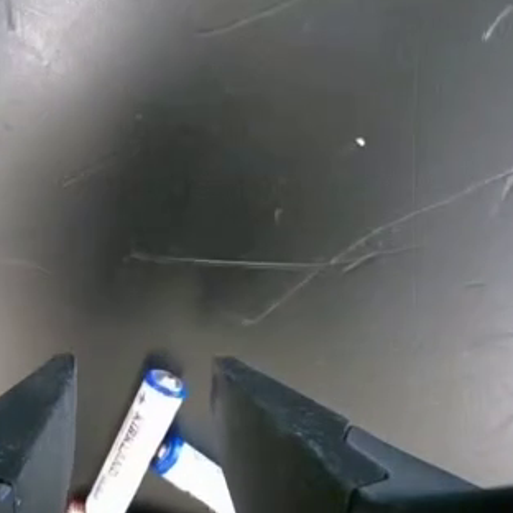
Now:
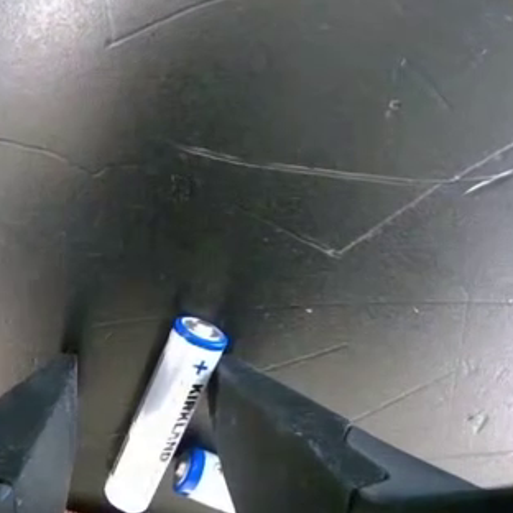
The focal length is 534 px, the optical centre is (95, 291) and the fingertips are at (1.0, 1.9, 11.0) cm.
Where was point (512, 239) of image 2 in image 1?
[384, 304]
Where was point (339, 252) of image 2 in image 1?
[255, 321]
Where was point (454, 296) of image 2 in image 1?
[349, 349]
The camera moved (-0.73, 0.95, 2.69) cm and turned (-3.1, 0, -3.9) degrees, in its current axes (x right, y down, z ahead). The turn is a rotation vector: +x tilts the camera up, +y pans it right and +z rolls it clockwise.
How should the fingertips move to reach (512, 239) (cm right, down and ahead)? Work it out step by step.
Match in image 1: (384, 304)
Lens distortion: small
With the camera's turn undone = (384, 304) rotated by (3.1, 0, 3.9) degrees = (383, 295)
Shift in x = 383 - 512 = -129 px
Pixels from centre = 383 - 95 = 288 px
Depth = (focal length · move right - pixels from centre · move ahead) / shift = (534 · (-0.73) - 288 · 2.69) / (-129) = (-389.82 - 774.72) / (-129) = -1164.54 / (-129) = 9.0 cm
Right of the camera = (x - centre x) · depth / focal length = (512 - 95) · 9.0 / 534 = 7.0 cm
Down from the camera = (y - centre y) · depth / focal length = (239 - 291) · 9.0 / 534 = -0.9 cm
From the fingertips = (right, down, depth) - fingertips = (7.0, -0.9, 9.0) - (1.0, 1.9, 11.0) = (6.0, -2.8, -2.0) cm
If I closed now, would that point be between the fingertips? no
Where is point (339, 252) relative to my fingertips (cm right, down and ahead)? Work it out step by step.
Match in image 1: (255, 321)
Lens distortion: small
With the camera's turn undone = (255, 321) rotated by (3.1, 0, 3.9) degrees = (253, 303)
Shift in x = 253 - 339 = -86 px
Pixels from centre = 253 - 95 = 158 px
Depth = (focal length · move right - pixels from centre · move ahead) / shift = (534 · (-0.73) - 158 · 2.69) / (-86) = (-389.82 - 425.02) / (-86) = -814.84 / (-86) = 9.5 cm
Right of the camera = (x - centre x) · depth / focal length = (339 - 95) · 9.5 / 534 = 4.3 cm
Down from the camera = (y - centre y) · depth / focal length = (252 - 291) · 9.5 / 534 = -0.7 cm
From the fingertips = (right, down, depth) - fingertips = (4.3, -0.7, 9.5) - (1.0, 1.9, 11.0) = (3.3, -2.6, -1.5) cm
If I closed now, would that point be between the fingertips? no
